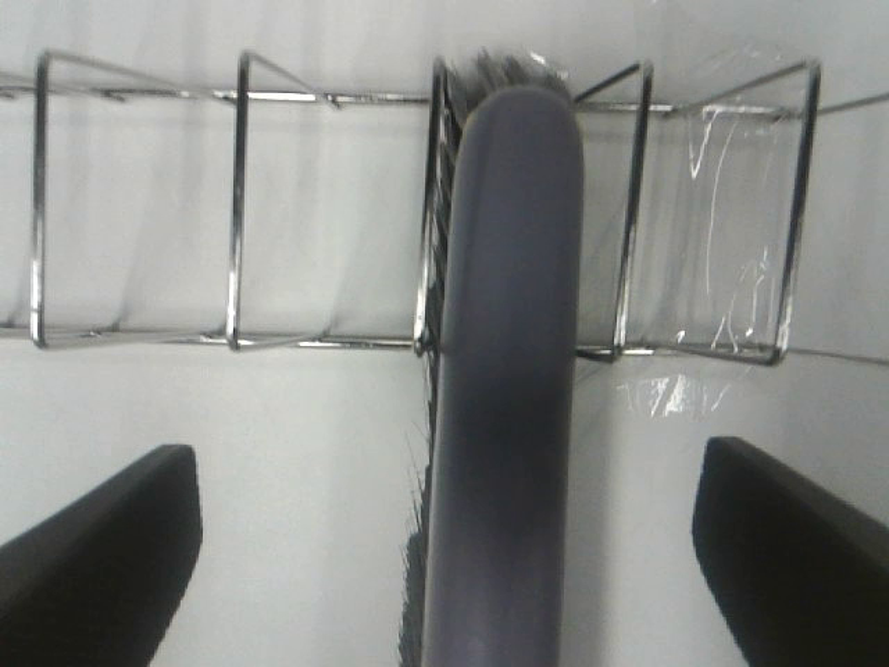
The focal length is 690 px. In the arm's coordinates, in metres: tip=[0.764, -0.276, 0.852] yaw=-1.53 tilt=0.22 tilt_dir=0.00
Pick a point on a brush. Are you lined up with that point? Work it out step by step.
Brush: pixel (500, 349)
Spot straight below the gripper: (442, 450)
Offset right in the image ≈ 0.012 m
Offset up in the image ≈ 0.021 m
Image right, in the arm's axes = (cos(yaw), sin(yaw)) = (cos(-1.53), sin(-1.53)) = (0.041, -0.999)
Image up, in the arm's axes = (-sin(yaw), cos(yaw)) = (0.999, 0.041)
Move = offset right · image right + offset up · image up = 0.012 · (0.041, -0.999) + 0.021 · (0.999, 0.041) = (0.021, -0.011) m
Target = tip + move = (0.764, -0.276) + (0.021, -0.011) = (0.785, -0.287) m
Length of the move = √(0.021² + (-0.011)²) = 0.024 m
Lined up (within 0.02 m)? 0.024 ≥ 0.02, so no
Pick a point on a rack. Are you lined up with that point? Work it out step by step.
Rack: pixel (238, 195)
Spot straight below the gripper: (442, 450)
Offset right in the image ≈ -0.069 m
Offset up in the image ≈ 0.052 m
Image right, in the arm's axes = (cos(yaw), sin(yaw)) = (cos(-1.53), sin(-1.53)) = (0.041, -0.999)
Image up, in the arm's axes = (-sin(yaw), cos(yaw)) = (0.999, 0.041)
Move = offset right · image right + offset up · image up = -0.069 · (0.041, -0.999) + 0.052 · (0.999, 0.041) = (0.049, 0.071) m
Target = tip + move = (0.764, -0.276) + (0.049, 0.071) = (0.813, -0.205) m
Length of the move = √(0.049² + 0.071²) = 0.086 m
Lined up (within 0.02 m)? 0.086 ≥ 0.02, so no
